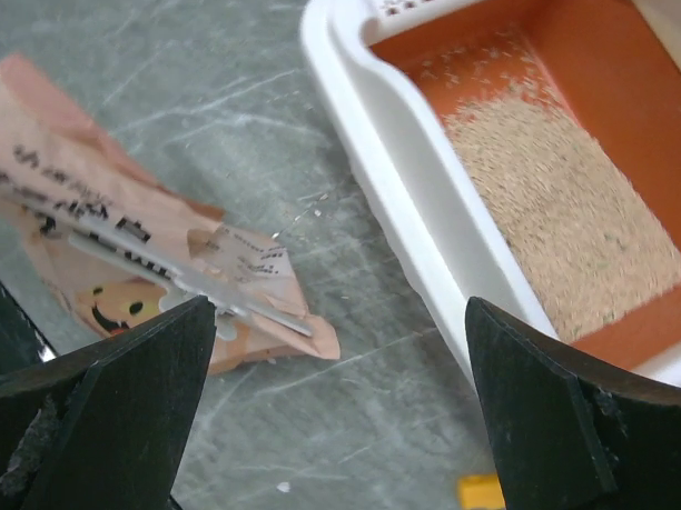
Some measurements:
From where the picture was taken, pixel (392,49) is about 38.2cm away.
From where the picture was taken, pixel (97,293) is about 27.7cm away.
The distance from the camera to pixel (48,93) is 27.9cm.
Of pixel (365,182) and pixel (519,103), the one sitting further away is pixel (519,103).
